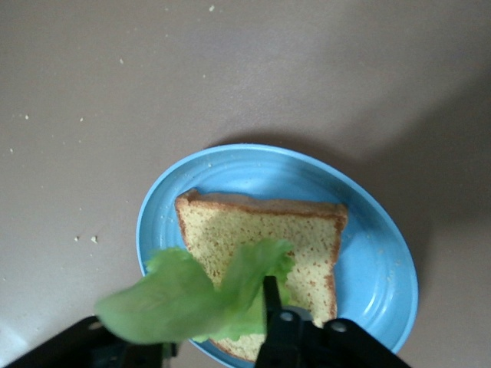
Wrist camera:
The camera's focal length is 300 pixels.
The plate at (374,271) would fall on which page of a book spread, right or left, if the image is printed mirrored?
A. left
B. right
A
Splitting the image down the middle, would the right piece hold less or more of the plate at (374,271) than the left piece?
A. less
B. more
B
